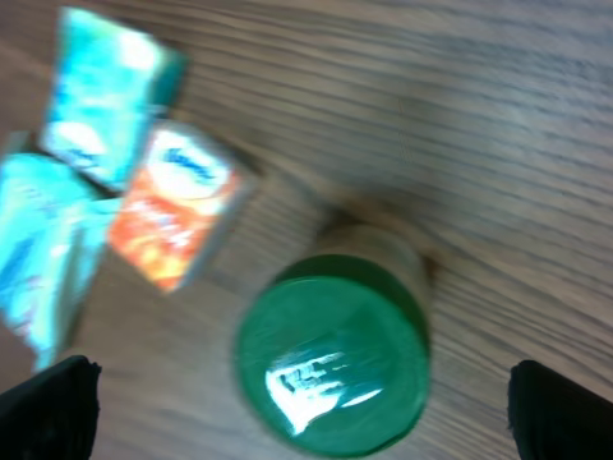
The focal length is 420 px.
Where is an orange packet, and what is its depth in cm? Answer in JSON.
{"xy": [190, 185], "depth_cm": 19.1}
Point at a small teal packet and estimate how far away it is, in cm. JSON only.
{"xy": [119, 70], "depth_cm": 19.0}
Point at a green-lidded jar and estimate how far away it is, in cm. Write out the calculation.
Position in the image: (332, 337)
Edge pixels: (237, 343), (428, 340)
Apparent size = sqrt((428 - 237)**2 + (343 - 340)**2) = 191 px
Physical size ~ 6.0 cm
Depth = focal length * physical size / apparent size = 420 * 6.0 / 191 = 13.2 cm
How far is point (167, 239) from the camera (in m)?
0.202
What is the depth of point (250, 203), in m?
0.219
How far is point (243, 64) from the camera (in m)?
0.205
